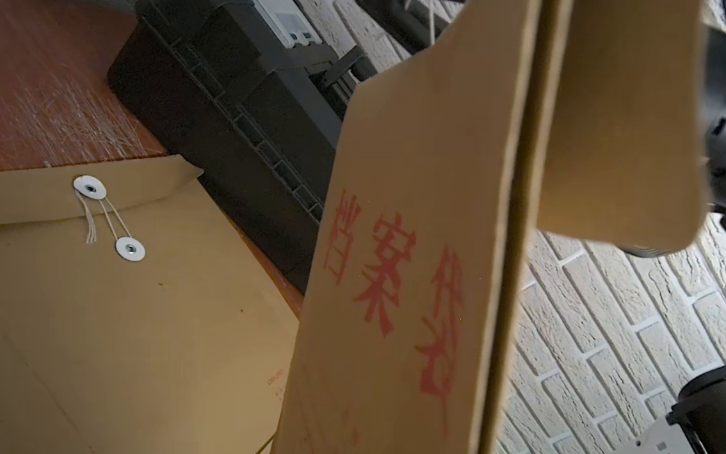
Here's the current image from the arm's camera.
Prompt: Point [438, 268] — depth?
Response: approximately 9.0 centimetres

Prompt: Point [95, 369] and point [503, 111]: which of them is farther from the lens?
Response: point [95, 369]

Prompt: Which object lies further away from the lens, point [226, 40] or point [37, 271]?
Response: point [226, 40]

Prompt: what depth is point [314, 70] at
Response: approximately 53.8 centimetres

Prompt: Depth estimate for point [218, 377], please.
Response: approximately 42.9 centimetres

